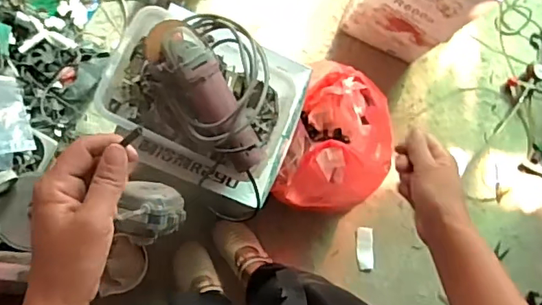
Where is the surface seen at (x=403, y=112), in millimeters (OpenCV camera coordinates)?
(396, -117, 1550)

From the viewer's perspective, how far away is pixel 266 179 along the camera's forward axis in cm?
98.7

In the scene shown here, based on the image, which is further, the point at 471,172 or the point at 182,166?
the point at 471,172

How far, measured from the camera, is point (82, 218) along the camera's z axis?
1.148 feet

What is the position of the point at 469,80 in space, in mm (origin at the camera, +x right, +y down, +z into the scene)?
(599, -216, 1574)

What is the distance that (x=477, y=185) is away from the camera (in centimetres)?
155.4

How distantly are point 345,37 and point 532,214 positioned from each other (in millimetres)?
795

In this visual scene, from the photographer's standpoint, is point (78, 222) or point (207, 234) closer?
point (78, 222)

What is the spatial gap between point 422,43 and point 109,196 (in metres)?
1.216

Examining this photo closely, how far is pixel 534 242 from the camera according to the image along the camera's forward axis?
62.84 inches

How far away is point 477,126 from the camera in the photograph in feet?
5.164

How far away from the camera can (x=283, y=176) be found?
1252 millimetres

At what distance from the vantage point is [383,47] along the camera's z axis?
148.7 cm

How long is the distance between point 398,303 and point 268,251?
1.291ft

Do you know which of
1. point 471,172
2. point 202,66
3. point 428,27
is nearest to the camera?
point 202,66

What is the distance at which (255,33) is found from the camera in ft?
5.214

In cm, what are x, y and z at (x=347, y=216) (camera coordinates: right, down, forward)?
(22.1, 18.7, 149.1)

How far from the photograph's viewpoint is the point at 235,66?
3.137ft

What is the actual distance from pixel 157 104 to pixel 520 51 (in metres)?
1.224

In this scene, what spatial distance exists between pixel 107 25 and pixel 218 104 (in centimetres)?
73.8

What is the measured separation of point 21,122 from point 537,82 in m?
1.440

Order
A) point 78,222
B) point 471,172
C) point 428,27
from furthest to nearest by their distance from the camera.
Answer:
point 471,172, point 428,27, point 78,222

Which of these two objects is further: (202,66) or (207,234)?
(207,234)
